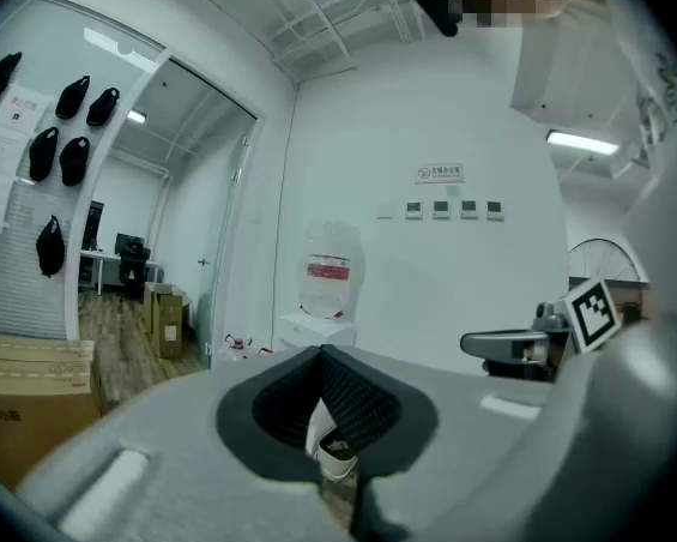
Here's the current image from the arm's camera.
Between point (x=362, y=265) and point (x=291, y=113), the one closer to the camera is point (x=362, y=265).
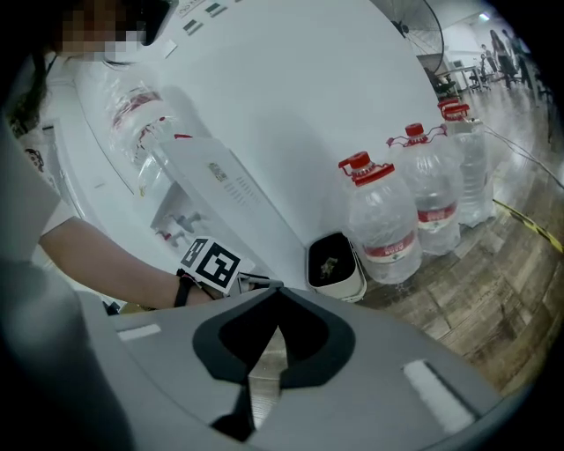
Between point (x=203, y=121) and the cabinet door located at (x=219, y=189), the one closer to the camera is the cabinet door located at (x=219, y=189).
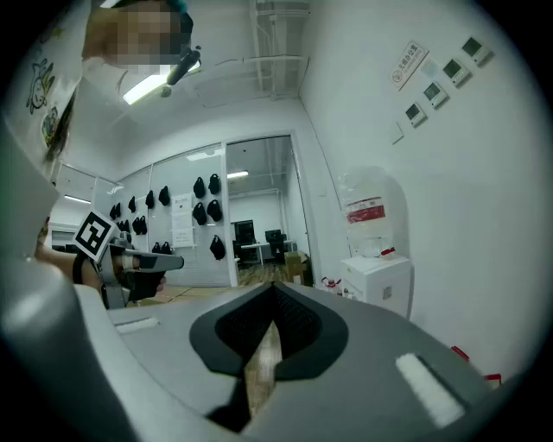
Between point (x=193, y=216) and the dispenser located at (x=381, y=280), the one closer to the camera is the dispenser located at (x=381, y=280).
